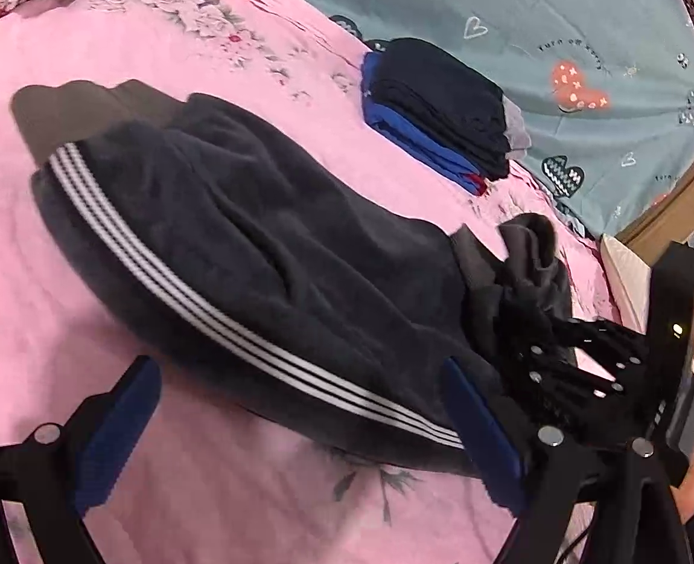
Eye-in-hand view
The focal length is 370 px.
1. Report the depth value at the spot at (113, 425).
Depth: 73mm.
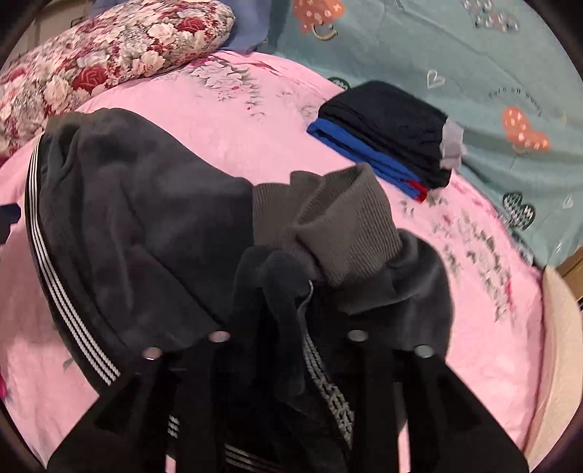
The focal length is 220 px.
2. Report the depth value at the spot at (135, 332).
Depth: 103mm.
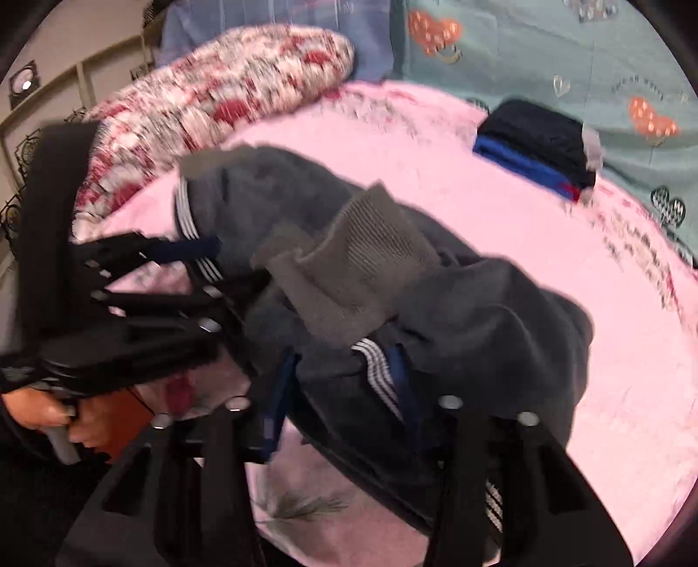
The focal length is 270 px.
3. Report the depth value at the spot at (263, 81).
Depth: 408mm.
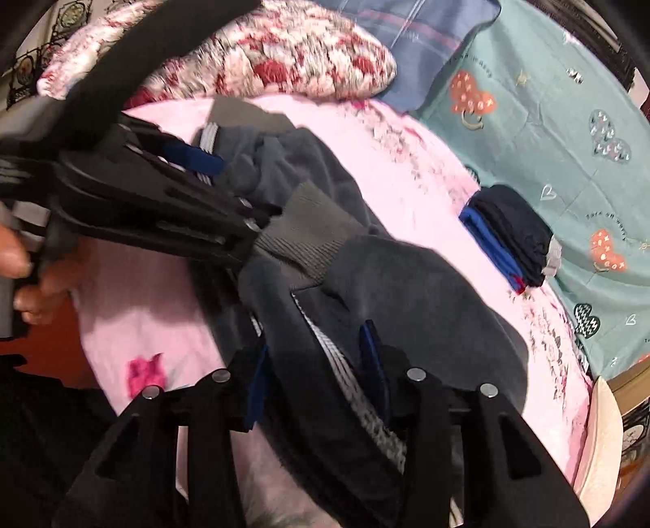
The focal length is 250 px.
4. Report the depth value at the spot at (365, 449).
Depth: 85mm.
